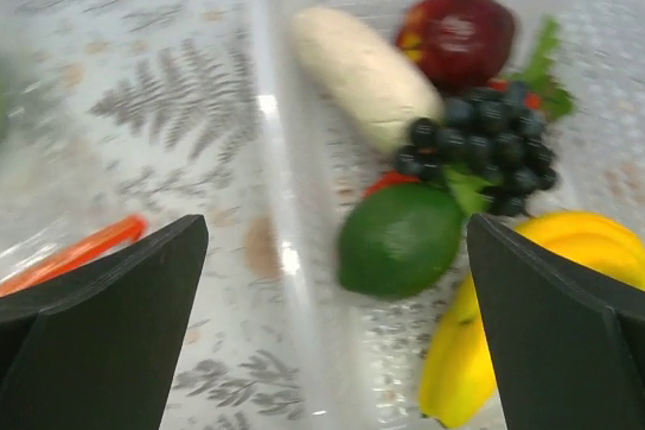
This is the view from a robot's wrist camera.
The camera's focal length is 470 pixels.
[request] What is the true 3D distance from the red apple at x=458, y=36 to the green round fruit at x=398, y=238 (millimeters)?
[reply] roughly 137 mm
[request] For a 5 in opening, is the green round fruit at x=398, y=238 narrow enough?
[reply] Yes
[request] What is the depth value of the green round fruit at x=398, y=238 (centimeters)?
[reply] About 25.9 cm.
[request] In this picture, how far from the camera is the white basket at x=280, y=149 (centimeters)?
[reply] Around 23.0 cm.
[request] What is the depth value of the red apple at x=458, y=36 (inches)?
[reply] It's roughly 11.8 in from the lens.
